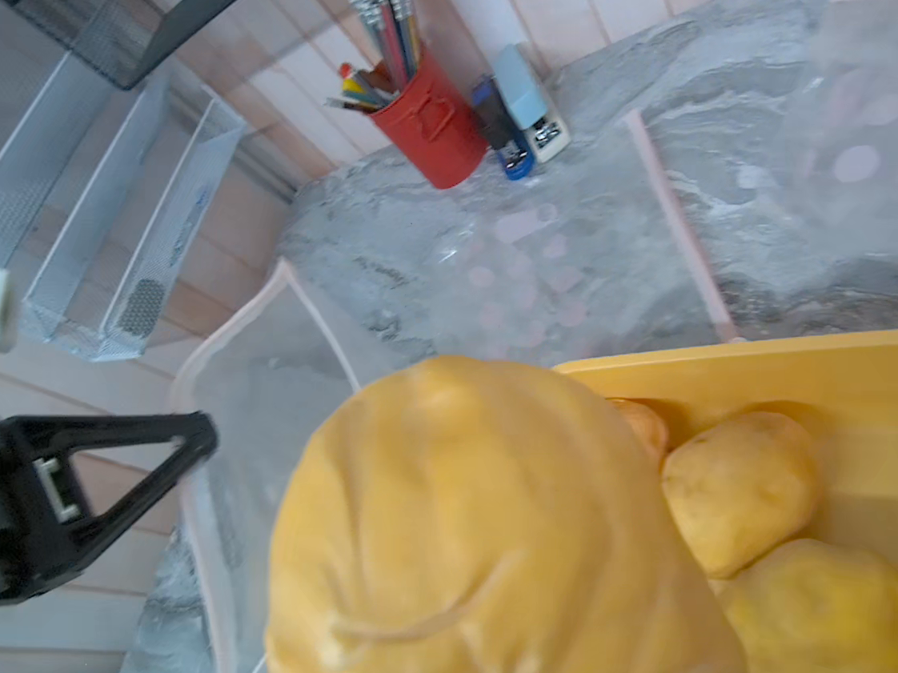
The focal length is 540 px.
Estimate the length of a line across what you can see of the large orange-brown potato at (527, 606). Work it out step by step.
Real size: about 5.9 cm
Opposite edges: (270, 606), (719, 606)
Apparent size = 719 - 270 = 449 px
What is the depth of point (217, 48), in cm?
68.7
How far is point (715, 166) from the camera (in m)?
0.441
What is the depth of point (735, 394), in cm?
31.9
